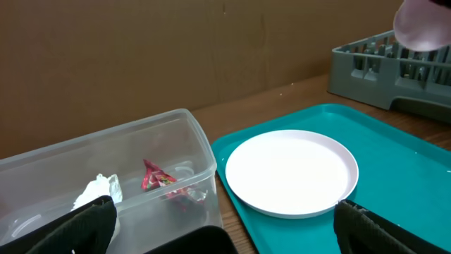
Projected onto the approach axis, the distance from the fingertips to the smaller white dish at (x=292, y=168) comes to twenty-two centimetres.
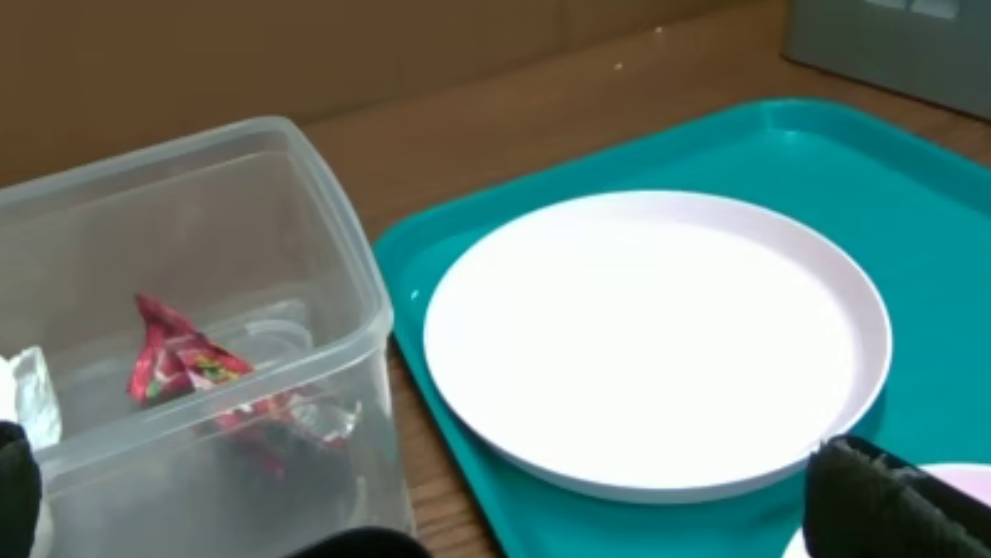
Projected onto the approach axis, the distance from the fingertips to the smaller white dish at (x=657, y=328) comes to twenty-two centimetres.
